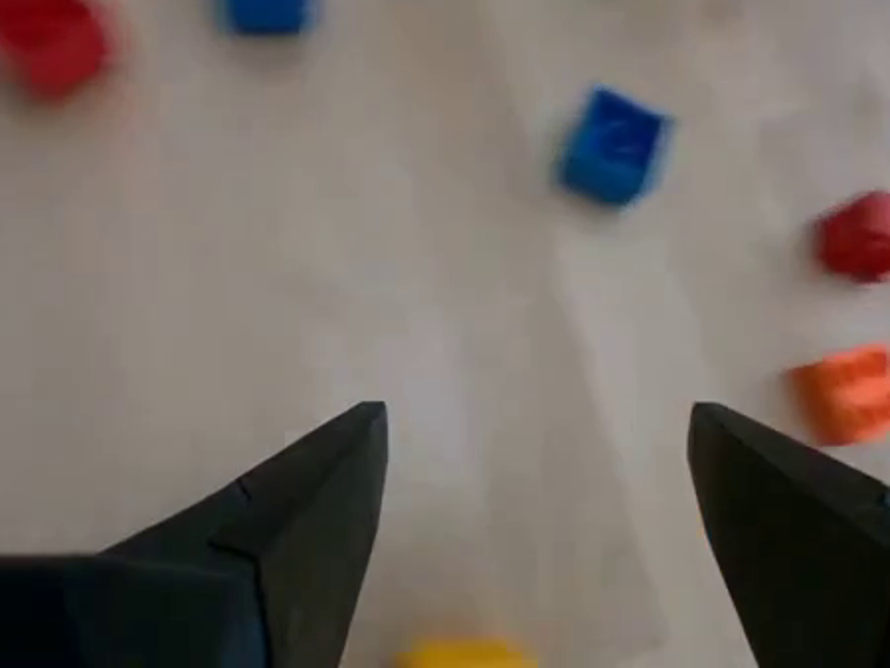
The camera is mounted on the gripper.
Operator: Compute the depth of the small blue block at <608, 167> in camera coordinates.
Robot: 22.5 centimeters
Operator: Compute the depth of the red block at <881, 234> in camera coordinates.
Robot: 23.5 centimeters
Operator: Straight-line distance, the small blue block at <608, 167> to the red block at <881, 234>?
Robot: 10.6 centimeters
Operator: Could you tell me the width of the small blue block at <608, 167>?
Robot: 3.2 centimeters
